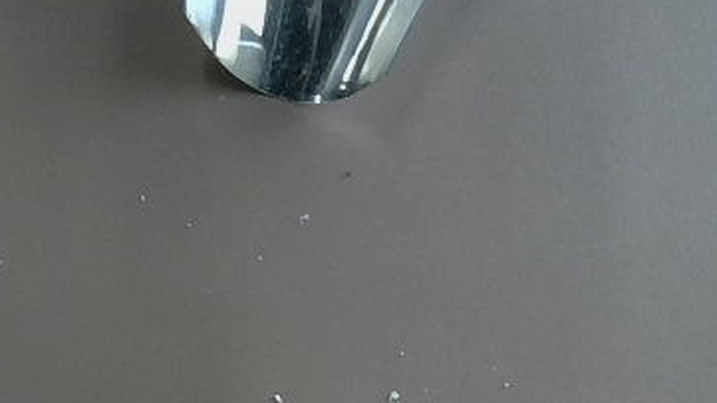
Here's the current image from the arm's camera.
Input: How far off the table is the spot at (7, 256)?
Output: 0 inches.
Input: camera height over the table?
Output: 12 inches.
